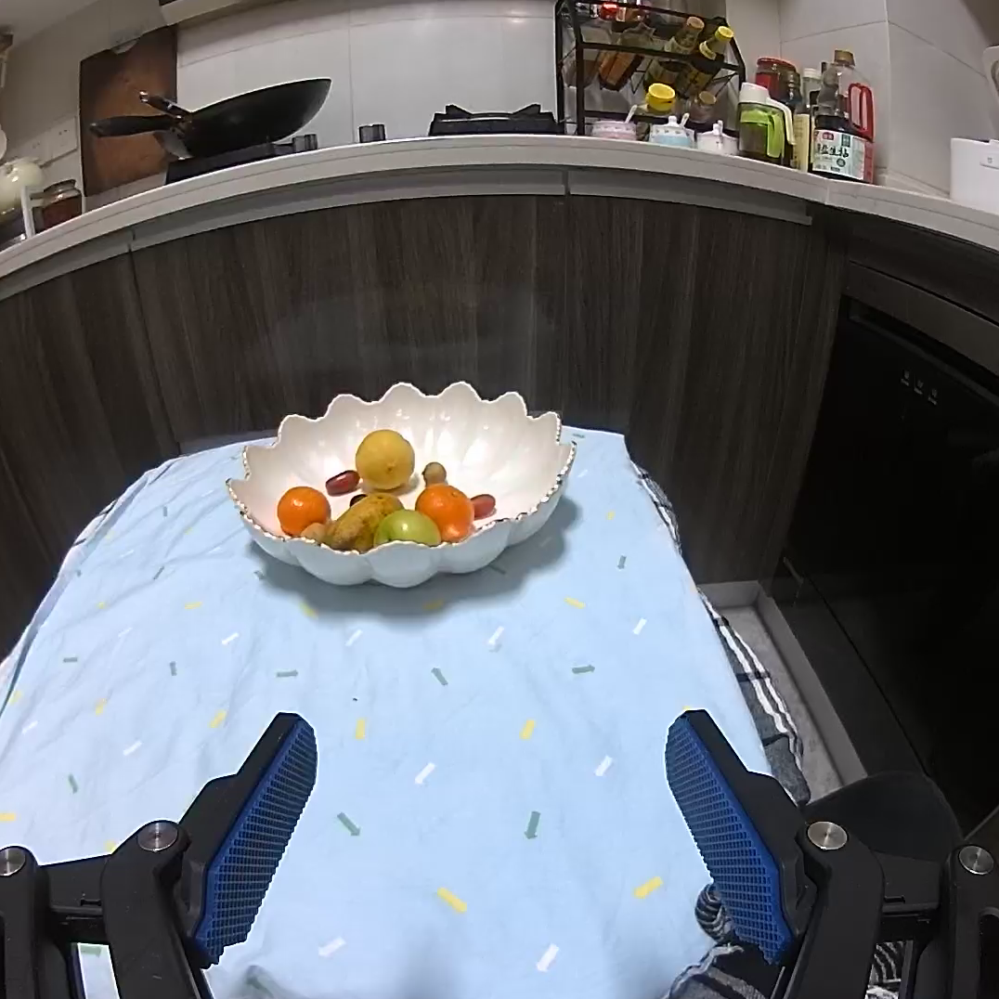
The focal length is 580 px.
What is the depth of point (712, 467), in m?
0.86
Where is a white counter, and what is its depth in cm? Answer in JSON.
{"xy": [482, 153], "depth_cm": 54.8}
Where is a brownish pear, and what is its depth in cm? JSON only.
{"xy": [358, 523], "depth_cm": 41.0}
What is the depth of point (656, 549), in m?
0.43
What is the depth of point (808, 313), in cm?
69.4
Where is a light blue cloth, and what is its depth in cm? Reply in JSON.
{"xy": [343, 696], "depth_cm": 33.9}
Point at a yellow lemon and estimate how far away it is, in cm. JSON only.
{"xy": [386, 460], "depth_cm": 48.6}
